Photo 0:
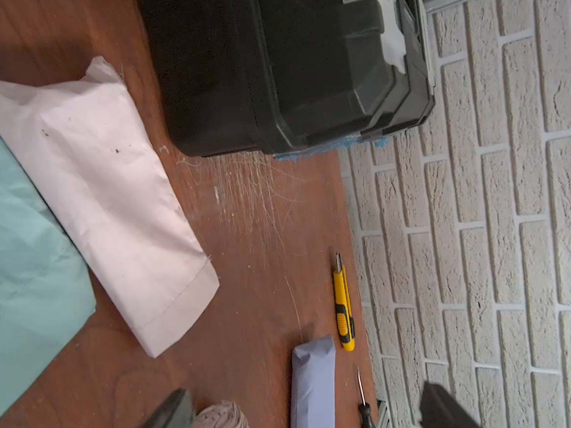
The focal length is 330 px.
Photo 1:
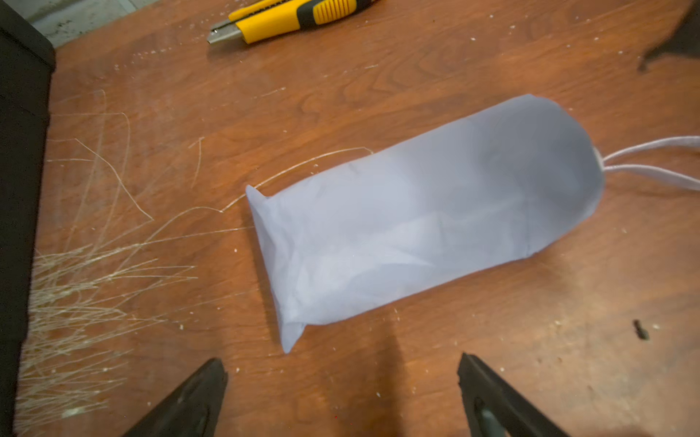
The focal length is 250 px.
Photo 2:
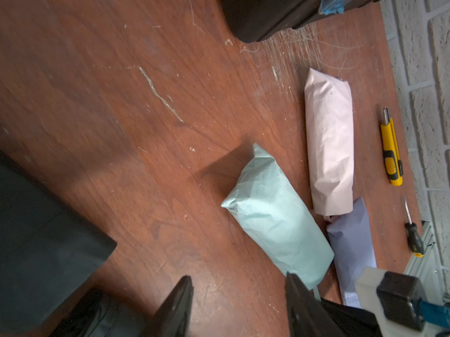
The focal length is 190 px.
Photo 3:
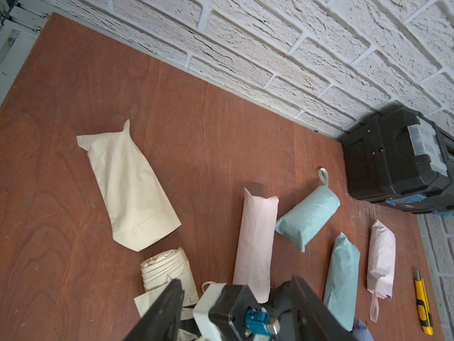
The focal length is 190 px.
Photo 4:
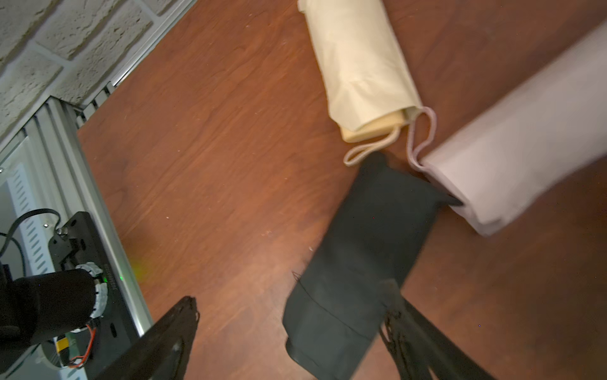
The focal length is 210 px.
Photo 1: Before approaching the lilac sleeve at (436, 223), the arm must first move 47 mm to the right and 31 mm up.
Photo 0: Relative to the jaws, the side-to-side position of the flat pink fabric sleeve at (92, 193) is 132 mm to the left.
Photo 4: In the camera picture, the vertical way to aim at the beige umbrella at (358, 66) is up.
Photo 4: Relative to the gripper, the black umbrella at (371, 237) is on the right.
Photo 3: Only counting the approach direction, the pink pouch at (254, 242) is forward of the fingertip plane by 181 mm.
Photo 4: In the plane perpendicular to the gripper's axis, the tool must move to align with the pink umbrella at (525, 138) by 154 mm to the right and 52 mm up.
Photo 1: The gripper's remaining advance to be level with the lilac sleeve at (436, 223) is 51 mm.
